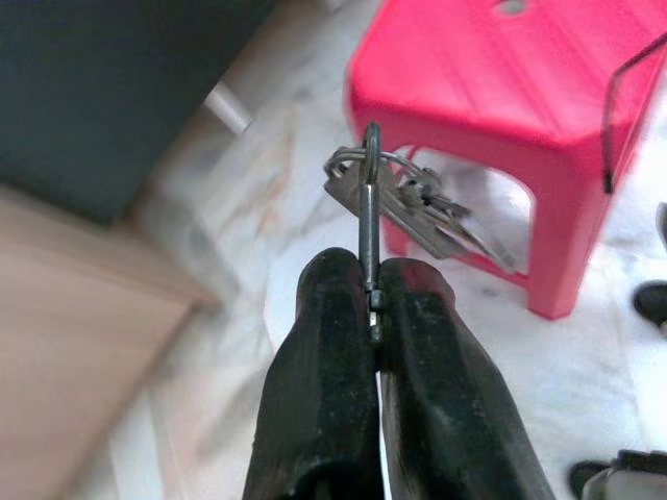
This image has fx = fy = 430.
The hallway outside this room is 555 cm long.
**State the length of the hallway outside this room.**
The hallway outside this room is 555 cm long.

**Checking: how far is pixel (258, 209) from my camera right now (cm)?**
around 95.8 centimetres

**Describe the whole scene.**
A black two-fingered gripper points toward a bunch of metal keys hanging from a metal clip at its tips. Behind them is a pinkish-red plastic stool on a pale, marble-patterned floor. A dark panel and a light wood-coloured surface are blurred on the left.

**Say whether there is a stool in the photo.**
Yes, there is a stool in the photo.

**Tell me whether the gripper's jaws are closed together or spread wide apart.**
The gripper's jaws are closed together.

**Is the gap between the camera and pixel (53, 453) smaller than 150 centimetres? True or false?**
true

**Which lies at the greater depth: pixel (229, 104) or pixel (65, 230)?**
pixel (229, 104)

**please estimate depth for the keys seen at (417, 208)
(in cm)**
around 11.9 centimetres

